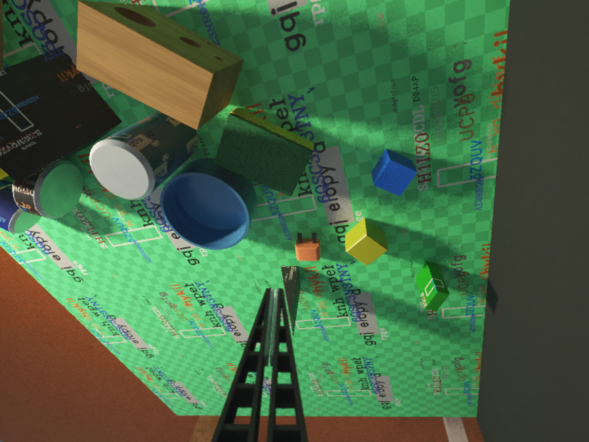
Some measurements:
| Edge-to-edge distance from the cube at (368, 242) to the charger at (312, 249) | 39 millimetres |
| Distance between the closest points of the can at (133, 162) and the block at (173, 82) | 37 millimetres |
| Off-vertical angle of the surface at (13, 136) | 31 degrees |
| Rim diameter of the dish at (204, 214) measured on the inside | 116 millimetres |
